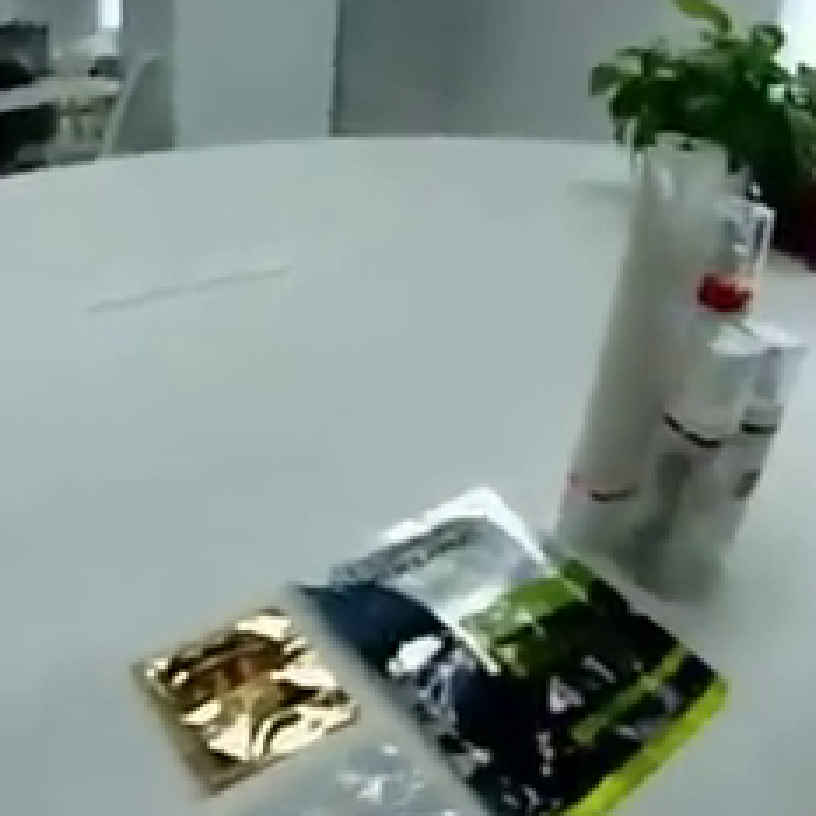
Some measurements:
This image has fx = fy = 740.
Jaw opening for the gold foil packet?
0.062 m.
What's the depth of the gold foil packet in this frame?
0.269 m.
